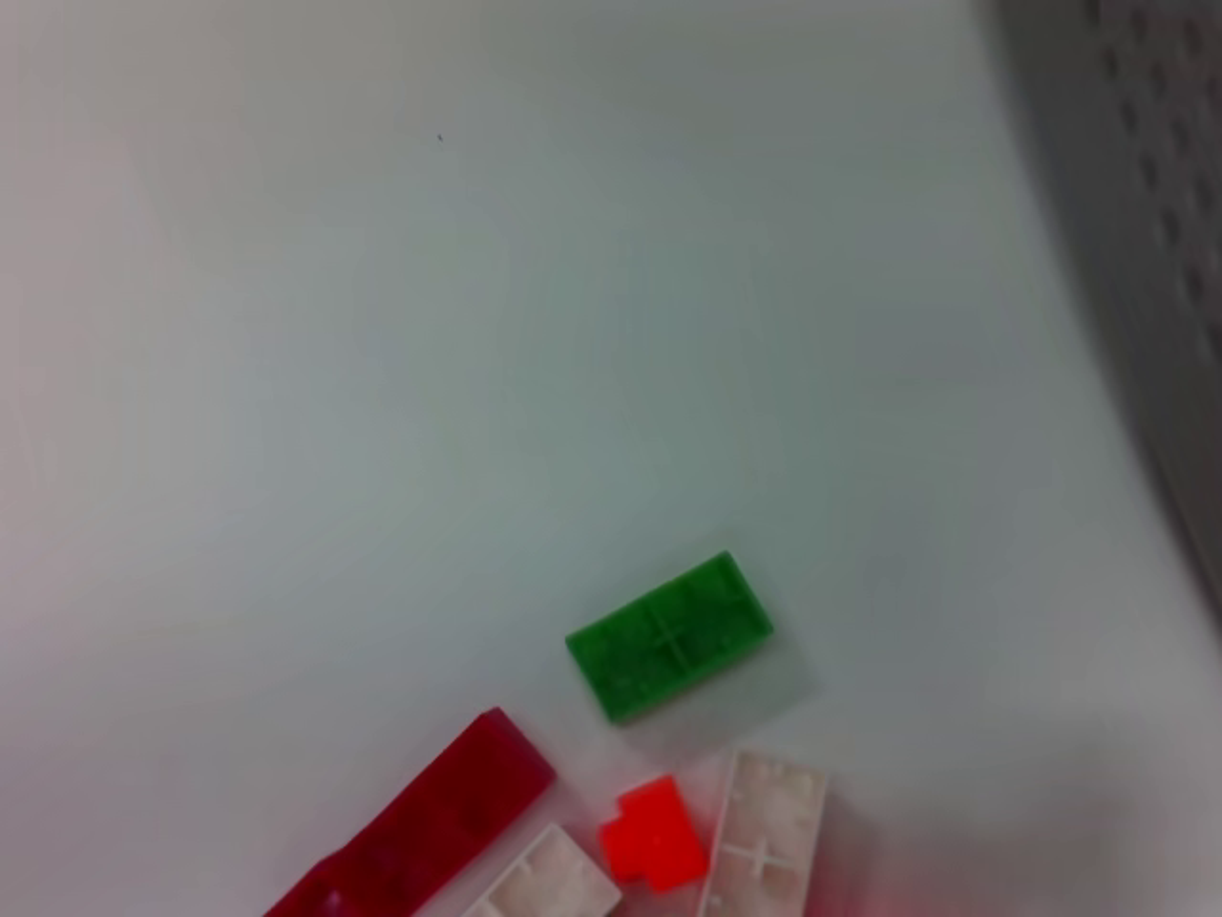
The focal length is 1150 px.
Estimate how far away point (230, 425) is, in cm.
20.9
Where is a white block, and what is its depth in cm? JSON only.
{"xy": [554, 879], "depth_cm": 18.5}
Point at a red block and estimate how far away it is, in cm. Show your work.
Position in the image: (652, 845)
Edge pixels: (608, 859), (690, 823)
Apparent size = sqrt((690 - 608)^2 + (859 - 823)^2) = 90 px
True size ≈ 1.4 cm
Depth = focal length * true size / apparent size = 1150 * 1.4 / 90 = 17.9 cm
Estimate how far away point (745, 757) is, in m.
0.195
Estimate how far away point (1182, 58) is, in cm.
17.4
